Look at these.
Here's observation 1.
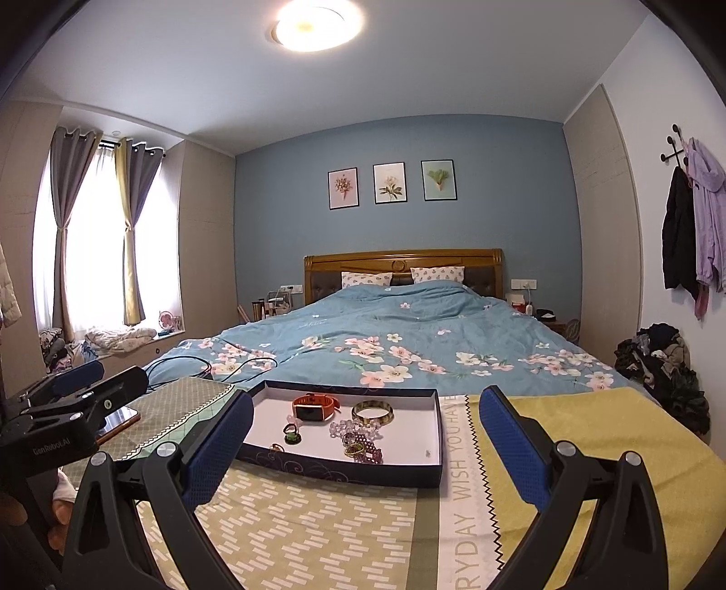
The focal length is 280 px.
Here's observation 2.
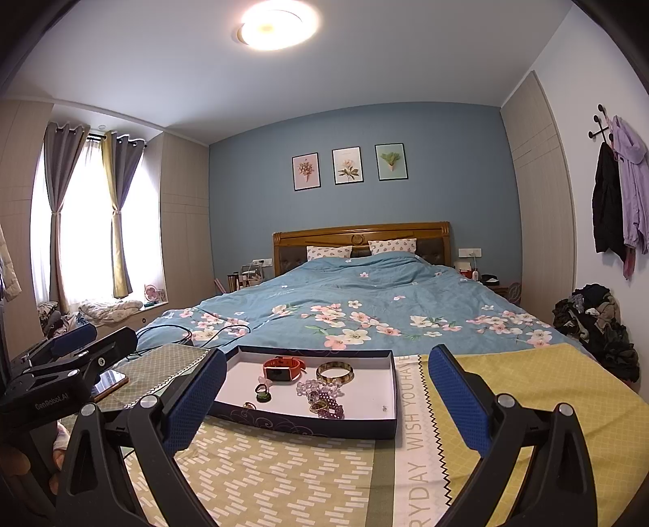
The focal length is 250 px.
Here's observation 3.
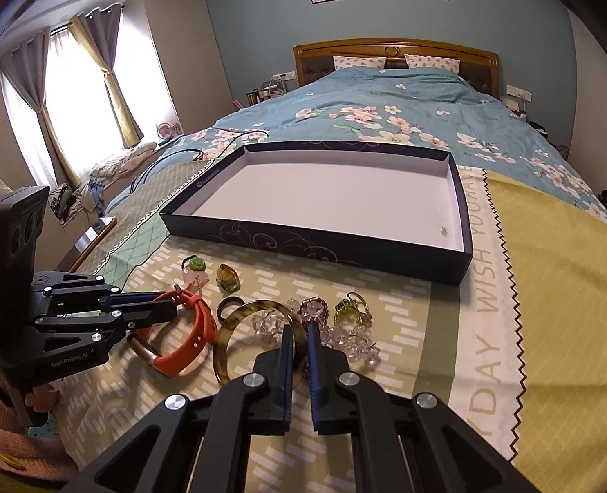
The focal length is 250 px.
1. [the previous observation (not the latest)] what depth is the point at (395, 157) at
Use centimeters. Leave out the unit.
223
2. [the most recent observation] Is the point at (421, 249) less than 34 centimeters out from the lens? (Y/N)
Y
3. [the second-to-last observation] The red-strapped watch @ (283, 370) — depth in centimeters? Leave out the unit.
38
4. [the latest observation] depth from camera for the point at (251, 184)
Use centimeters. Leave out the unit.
32
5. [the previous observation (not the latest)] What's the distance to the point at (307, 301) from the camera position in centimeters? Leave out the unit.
107
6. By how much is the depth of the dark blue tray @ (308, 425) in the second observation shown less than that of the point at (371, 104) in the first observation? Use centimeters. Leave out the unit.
174
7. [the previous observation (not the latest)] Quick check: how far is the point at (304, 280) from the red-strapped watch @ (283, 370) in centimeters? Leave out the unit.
147
